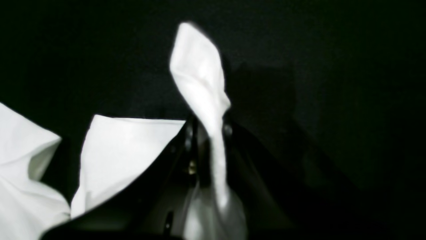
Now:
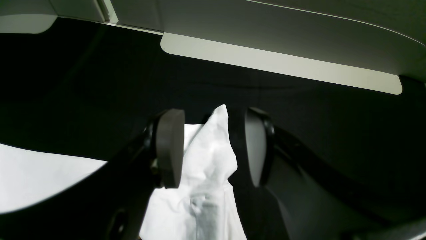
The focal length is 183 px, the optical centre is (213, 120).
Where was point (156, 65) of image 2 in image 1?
out of view
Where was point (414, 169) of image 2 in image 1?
out of view
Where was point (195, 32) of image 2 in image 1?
out of view
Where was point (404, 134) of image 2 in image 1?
out of view
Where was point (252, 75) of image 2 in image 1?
out of view
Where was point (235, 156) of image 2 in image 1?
out of view
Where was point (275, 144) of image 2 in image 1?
on the gripper
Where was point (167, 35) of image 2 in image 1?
out of view
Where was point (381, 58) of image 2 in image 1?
out of view
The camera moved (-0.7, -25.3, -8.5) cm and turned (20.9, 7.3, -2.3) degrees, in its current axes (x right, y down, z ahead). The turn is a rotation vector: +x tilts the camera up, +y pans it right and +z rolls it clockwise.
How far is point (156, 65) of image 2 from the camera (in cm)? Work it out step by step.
Same point in image 1: out of view, so can't triangulate
Estimated depth ≈ 36.3 cm
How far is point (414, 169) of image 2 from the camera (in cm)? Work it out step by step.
Same point in image 1: out of view, so can't triangulate
Estimated depth ≈ 32.3 cm
